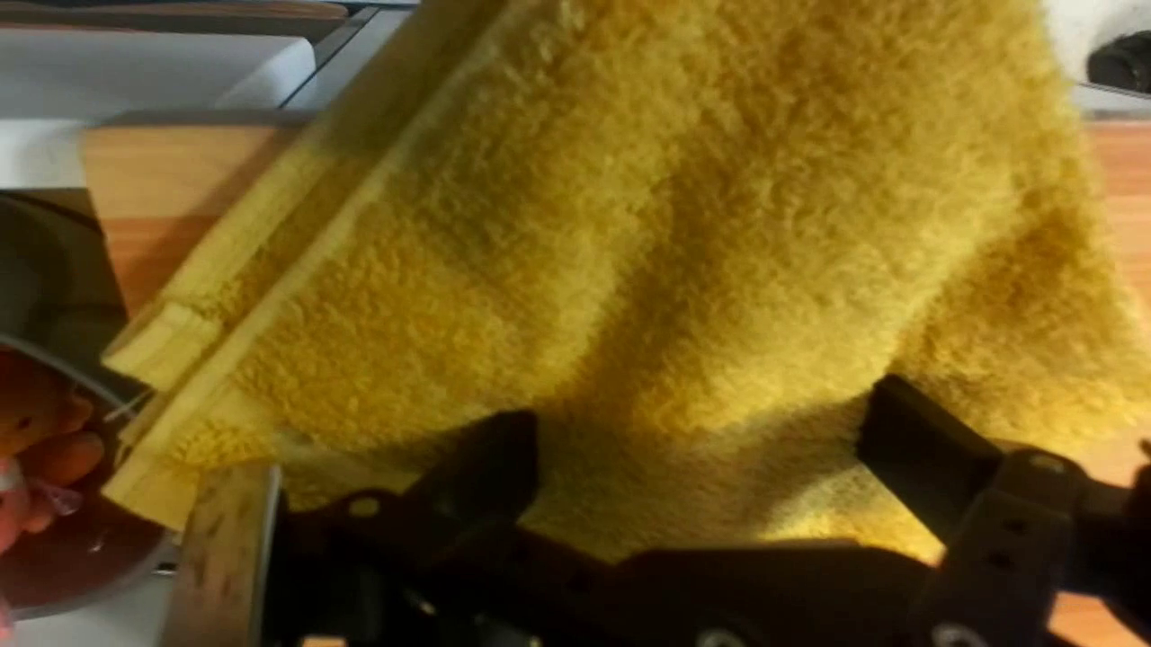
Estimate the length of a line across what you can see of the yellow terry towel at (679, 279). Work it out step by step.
Real size ≈ 17.4 cm
Opposite edges: (173, 279), (1116, 279)
Size in the image = 1116 - 173 = 943 px
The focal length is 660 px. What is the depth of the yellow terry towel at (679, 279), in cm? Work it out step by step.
Depth = focal length * real size / size in the image = 660 * 17.4 / 943 = 12.2 cm
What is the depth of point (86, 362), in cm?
16.2
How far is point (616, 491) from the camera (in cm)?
14.2
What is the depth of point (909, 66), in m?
0.108
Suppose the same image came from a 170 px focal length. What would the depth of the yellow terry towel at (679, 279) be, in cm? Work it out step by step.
Depth = focal length * real size / size in the image = 170 * 17.4 / 943 = 3.1 cm
